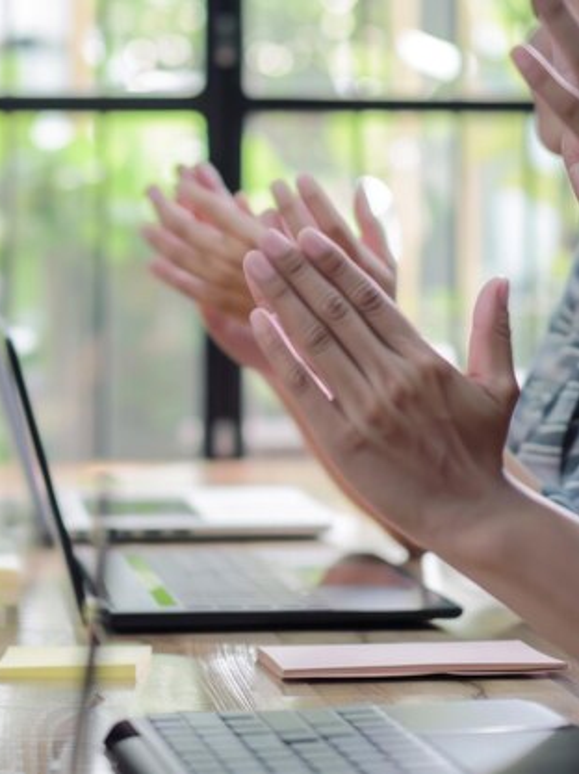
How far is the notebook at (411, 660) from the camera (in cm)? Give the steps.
Edge pixels: (261, 664), (551, 656)
Physical span: about 15.7 cm
Span in the image = sqrt((551 - 261)^2 + (664 - 656)^2) = 290 px
Focal length: about 2660 px
Depth = focal length * physical span / span in the image = 2660 * 15.7 / 290 = 144.0 cm
